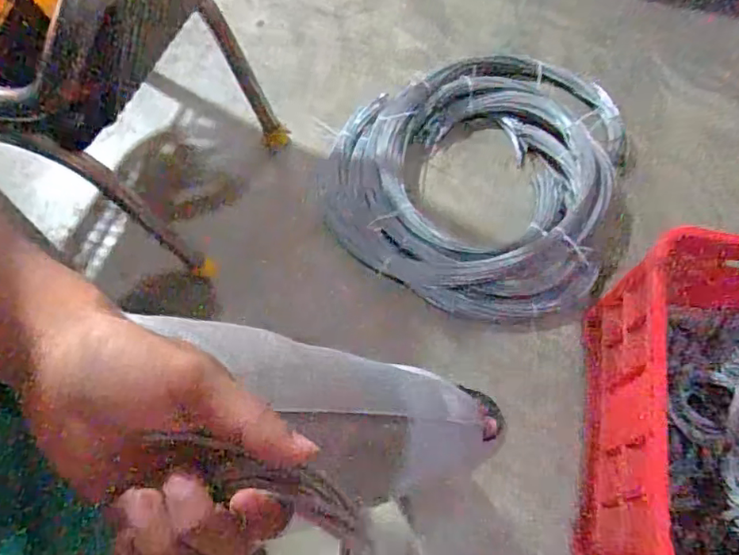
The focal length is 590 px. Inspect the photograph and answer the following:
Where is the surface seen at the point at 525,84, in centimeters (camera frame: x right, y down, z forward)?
(35.8, -44.4, 134.5)

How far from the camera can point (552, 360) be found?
108.2 centimetres

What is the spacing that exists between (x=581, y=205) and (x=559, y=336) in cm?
35.7

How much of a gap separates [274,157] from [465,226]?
473 millimetres

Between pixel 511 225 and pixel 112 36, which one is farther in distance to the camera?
pixel 511 225

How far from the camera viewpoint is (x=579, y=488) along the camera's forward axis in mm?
1008

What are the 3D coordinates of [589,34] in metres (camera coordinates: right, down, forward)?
(0.624, -0.690, 1.661)

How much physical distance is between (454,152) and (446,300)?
14.84 inches

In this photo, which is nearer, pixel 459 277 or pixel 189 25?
pixel 459 277

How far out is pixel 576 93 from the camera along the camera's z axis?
1.372m

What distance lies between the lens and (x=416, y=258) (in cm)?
120.8

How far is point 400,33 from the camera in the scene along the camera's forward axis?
1687 mm

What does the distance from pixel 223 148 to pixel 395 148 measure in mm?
395

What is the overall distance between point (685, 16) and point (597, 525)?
52.06 inches

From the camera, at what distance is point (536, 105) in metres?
1.338

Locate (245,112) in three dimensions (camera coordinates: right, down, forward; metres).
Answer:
(-0.292, -0.389, 1.379)

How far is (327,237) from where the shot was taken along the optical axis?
50.13 inches

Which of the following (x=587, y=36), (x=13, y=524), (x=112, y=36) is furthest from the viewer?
(x=587, y=36)

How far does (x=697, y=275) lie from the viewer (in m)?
1.030

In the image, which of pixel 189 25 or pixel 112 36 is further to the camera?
pixel 189 25

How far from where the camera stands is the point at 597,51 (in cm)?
166.9

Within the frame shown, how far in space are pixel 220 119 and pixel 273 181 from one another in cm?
21.3

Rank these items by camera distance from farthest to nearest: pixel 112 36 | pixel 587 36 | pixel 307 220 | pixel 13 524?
pixel 587 36, pixel 307 220, pixel 112 36, pixel 13 524
